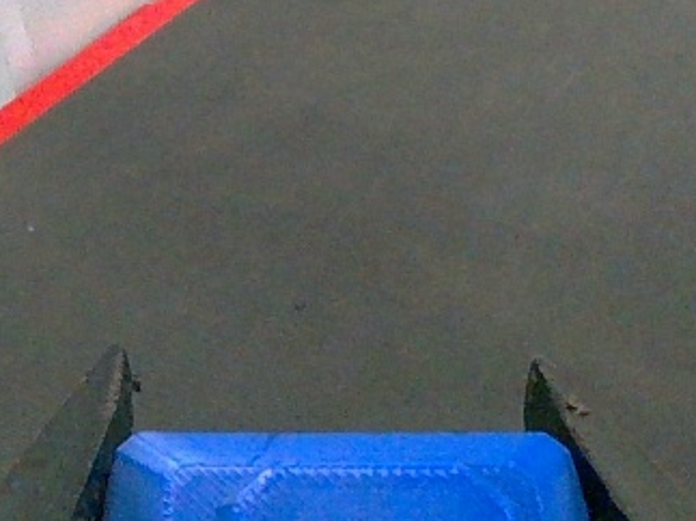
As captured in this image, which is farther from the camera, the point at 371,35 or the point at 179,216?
the point at 371,35

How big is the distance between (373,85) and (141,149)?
182 millimetres

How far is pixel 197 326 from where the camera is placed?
44.4cm

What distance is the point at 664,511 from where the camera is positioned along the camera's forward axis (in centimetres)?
7.5

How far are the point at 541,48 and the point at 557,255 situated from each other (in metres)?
0.26

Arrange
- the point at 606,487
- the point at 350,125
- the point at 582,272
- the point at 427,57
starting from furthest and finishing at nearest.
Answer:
1. the point at 427,57
2. the point at 350,125
3. the point at 582,272
4. the point at 606,487

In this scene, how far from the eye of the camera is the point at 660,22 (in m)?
0.71

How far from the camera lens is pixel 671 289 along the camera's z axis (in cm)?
45.8

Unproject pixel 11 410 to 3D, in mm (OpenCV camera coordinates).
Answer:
(-160, 71, 403)

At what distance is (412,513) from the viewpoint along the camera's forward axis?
0.07 m

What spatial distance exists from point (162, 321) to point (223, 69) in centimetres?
29.1

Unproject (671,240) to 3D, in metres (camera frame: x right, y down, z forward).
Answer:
(0.176, -0.013, 0.490)

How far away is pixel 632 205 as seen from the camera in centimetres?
51.5

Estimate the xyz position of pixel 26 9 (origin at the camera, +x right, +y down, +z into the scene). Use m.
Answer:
(-0.259, -0.203, 0.658)

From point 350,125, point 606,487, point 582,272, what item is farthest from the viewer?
point 350,125

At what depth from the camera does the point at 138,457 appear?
76 millimetres

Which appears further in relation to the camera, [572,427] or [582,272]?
[582,272]

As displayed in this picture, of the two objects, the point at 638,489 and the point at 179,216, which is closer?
the point at 638,489

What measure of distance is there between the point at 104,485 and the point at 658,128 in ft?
1.85

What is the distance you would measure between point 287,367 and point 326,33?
1.252 feet

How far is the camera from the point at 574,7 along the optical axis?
736 mm

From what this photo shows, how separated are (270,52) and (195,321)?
0.32 metres

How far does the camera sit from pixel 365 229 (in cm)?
50.5
